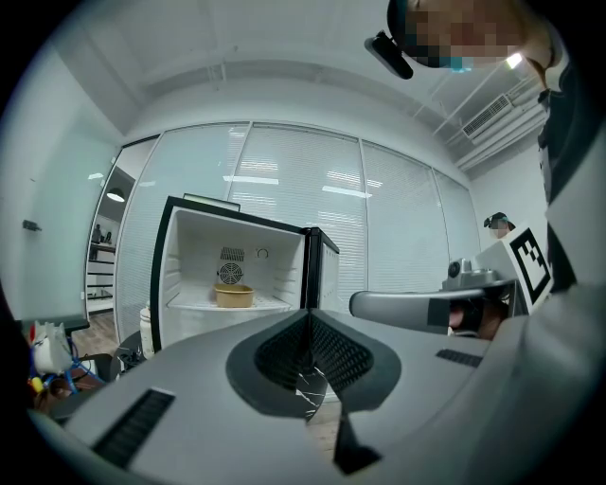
Is the shelf at pixel (276, 304) or the spot at (362, 161) the nearer one?
The shelf at pixel (276, 304) is closest.
Locate the open mini fridge and estimate the distance from the camera (millimetres).
(188, 251), 420 mm
What distance is the tan container from the camera at?
I'd estimate 352 mm.
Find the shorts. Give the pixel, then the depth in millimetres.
This photo doesn't show any shorts.
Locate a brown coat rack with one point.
This image doesn't seem to have a brown coat rack in it.
